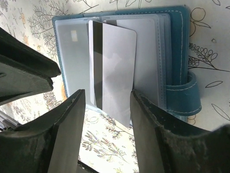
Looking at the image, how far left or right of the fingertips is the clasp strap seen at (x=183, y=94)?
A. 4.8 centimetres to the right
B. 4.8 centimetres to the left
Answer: A
